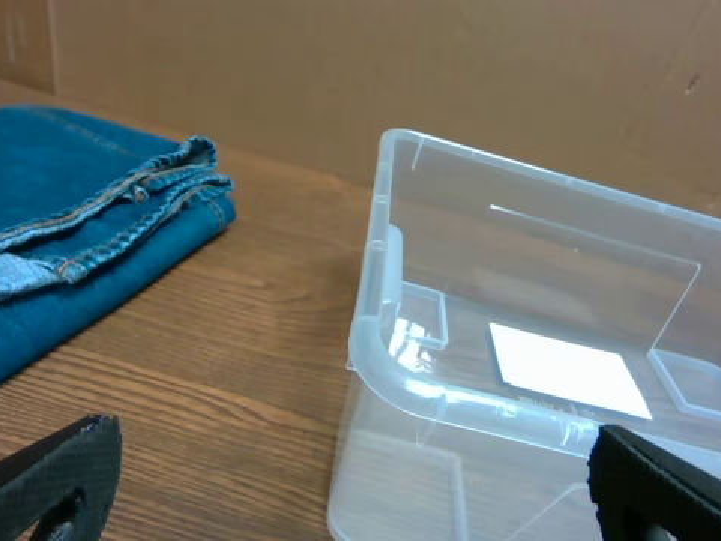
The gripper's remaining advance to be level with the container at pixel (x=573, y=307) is 307 millimeters.
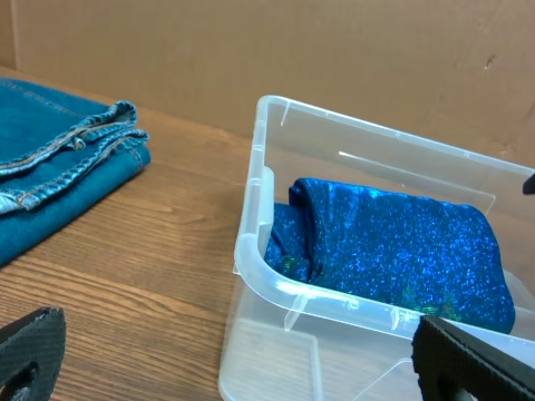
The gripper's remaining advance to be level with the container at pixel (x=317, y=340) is 59 millimeters.
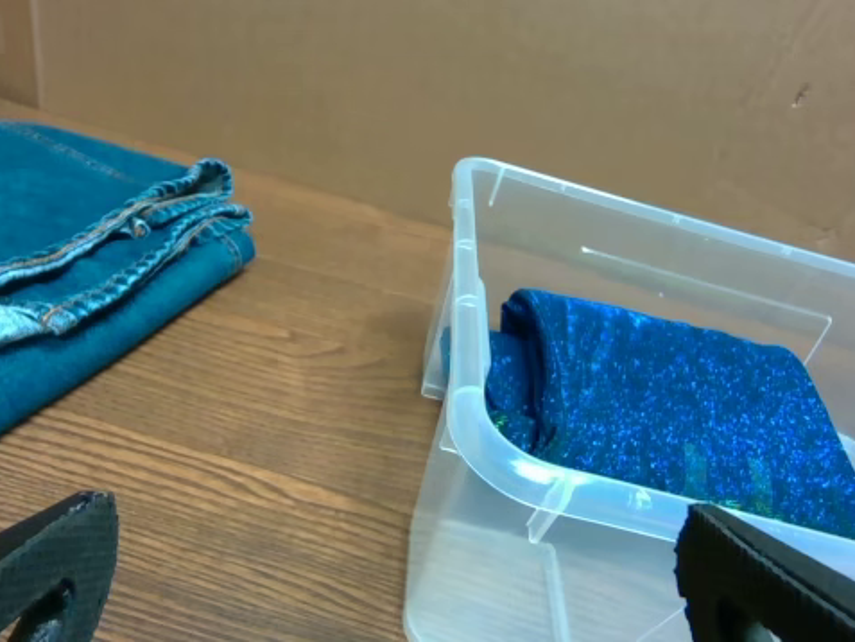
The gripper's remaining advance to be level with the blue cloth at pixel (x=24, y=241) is 255 millimeters.
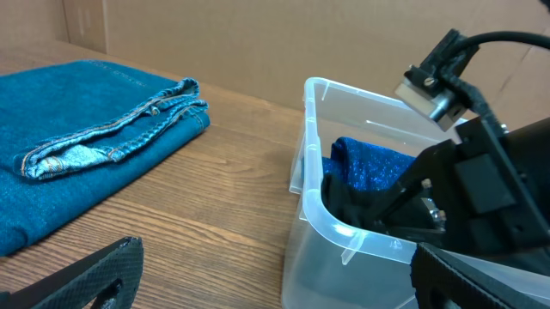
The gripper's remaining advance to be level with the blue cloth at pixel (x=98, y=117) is 255 millimeters.
